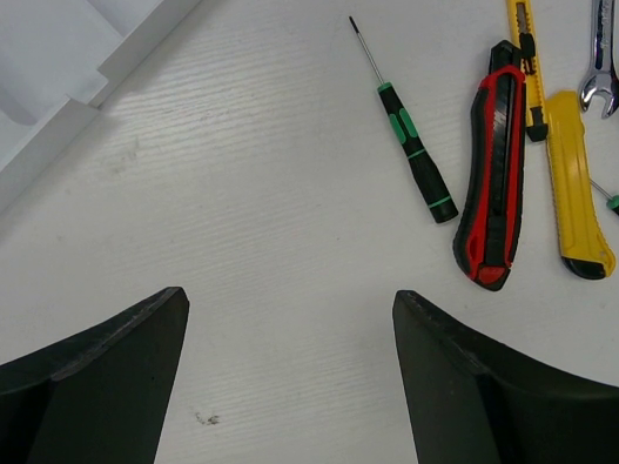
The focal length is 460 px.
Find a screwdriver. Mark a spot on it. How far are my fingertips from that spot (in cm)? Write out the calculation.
Where the fingertips would meet: at (288, 299), depth ≈ 14.9 cm
Screwdriver: at (425, 174), depth ≈ 29.6 cm
Forward = object depth - fingertip depth = 29.6 - 14.9 = 14.7 cm
Right of the fingertips ≈ 8.3 cm
Down from the fingertips ≈ -6.4 cm
Total distance = √(forward² + right² + down²) = √(14.7² + 8.3² + (-6.4)²) = 18.1 cm
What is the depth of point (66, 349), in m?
0.092
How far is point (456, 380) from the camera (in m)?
0.088
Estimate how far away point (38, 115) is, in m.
0.295
